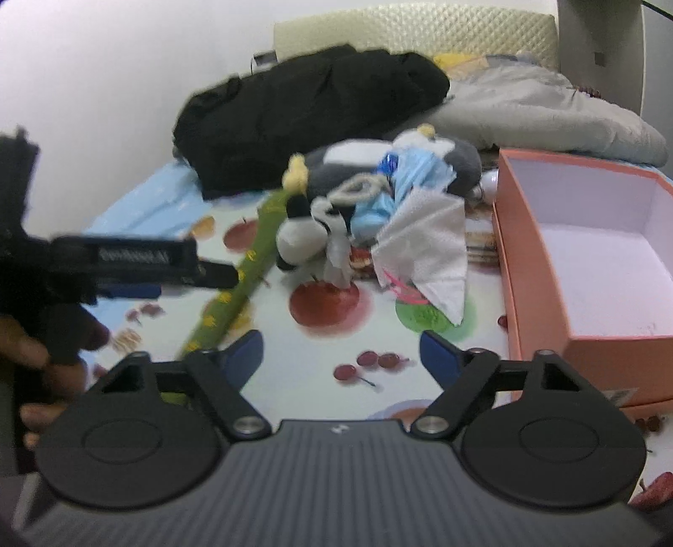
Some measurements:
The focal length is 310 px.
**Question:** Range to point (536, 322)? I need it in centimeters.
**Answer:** About 20.2 cm

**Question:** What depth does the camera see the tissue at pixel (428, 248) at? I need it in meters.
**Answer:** About 0.346 m

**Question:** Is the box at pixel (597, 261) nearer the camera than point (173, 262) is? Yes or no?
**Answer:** No

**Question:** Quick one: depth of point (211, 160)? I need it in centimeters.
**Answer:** About 63.6 cm

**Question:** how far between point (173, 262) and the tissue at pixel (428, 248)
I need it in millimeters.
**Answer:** About 275 mm

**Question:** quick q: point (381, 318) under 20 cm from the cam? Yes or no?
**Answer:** No

